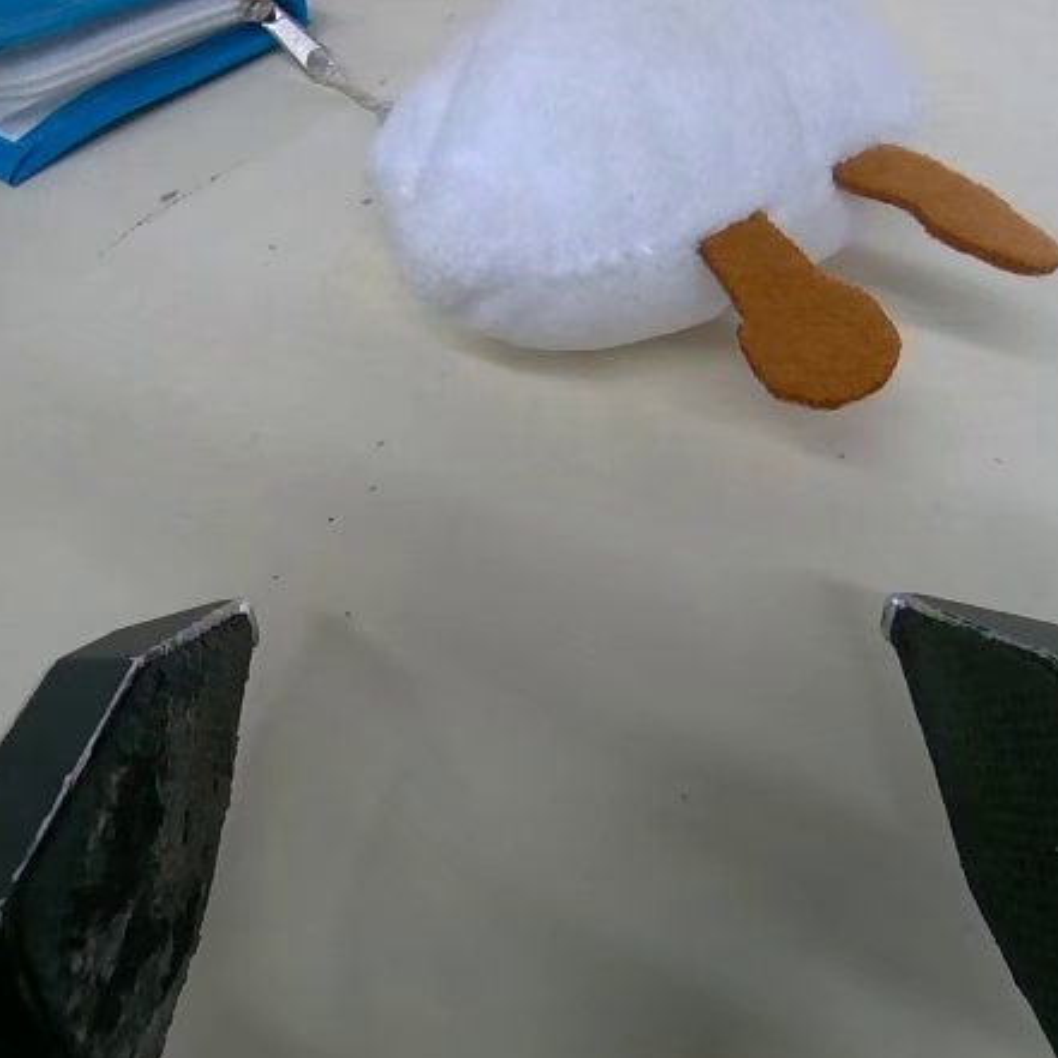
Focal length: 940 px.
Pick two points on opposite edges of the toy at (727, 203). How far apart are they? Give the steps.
Actual size ≈ 10.0 cm
Edge pixels: (385, 203), (1008, 203)
Apparent size = 1008 - 385 = 623 px
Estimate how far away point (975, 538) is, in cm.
13.2
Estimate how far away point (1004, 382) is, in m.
0.153
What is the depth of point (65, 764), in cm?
6.2
